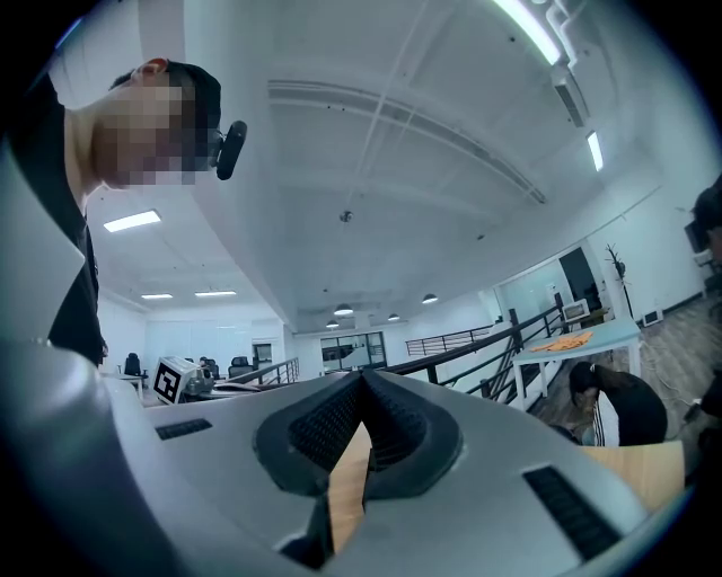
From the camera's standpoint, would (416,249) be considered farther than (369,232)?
Yes

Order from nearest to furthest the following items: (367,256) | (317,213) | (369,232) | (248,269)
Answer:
(248,269) → (317,213) → (369,232) → (367,256)

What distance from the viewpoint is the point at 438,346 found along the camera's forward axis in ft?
20.72

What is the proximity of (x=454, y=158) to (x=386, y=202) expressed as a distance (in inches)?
55.69

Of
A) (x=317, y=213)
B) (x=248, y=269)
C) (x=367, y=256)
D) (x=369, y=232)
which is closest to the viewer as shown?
(x=248, y=269)

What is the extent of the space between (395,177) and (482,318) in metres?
5.30

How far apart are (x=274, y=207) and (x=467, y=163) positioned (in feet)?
11.15

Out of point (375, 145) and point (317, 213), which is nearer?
point (375, 145)

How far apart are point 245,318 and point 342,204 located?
4669 millimetres

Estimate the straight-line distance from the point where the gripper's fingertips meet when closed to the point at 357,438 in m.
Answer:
0.93

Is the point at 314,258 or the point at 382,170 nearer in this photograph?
the point at 382,170

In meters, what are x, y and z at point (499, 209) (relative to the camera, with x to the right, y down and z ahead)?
(3.417, -1.943, 3.355)

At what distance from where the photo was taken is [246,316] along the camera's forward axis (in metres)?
4.89

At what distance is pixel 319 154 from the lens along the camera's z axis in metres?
1.98

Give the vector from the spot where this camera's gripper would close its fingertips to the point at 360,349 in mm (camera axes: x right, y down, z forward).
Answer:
(-56, 2524, 6604)

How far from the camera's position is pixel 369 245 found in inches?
166.21

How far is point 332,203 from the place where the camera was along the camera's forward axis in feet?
9.37

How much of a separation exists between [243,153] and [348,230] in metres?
2.64

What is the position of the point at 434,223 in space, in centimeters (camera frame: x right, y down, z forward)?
(173.9, -151.1, 375.5)

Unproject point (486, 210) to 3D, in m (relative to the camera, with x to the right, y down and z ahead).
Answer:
(3.028, -1.866, 3.394)

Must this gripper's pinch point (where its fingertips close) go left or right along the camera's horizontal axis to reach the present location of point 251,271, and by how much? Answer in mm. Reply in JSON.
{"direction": "left", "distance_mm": 1335}

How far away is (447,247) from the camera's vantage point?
15.844ft

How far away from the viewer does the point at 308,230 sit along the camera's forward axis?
11.097 feet

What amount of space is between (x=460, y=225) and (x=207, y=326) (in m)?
7.99

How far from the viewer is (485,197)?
3030 millimetres

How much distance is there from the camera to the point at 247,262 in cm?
166.5

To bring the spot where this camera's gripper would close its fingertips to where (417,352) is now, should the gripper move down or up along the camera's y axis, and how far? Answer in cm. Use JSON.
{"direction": "down", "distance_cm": 271.4}
